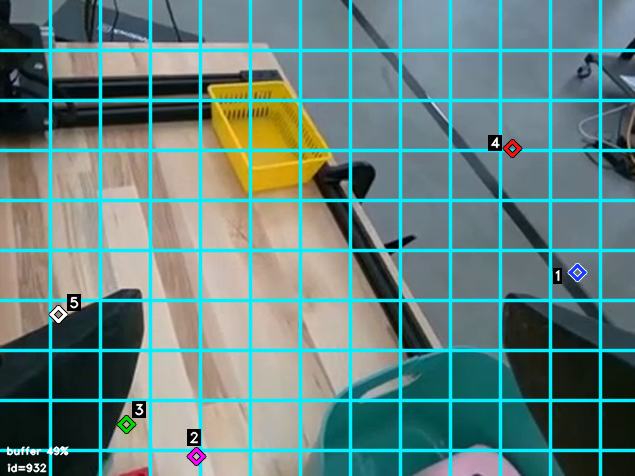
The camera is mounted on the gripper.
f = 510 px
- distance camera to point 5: 45.5 cm.
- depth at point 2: 42.0 cm.
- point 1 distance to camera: 205.3 cm.
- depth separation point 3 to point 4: 203.8 cm.
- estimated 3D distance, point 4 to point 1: 69.0 cm.
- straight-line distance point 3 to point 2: 6.3 cm.
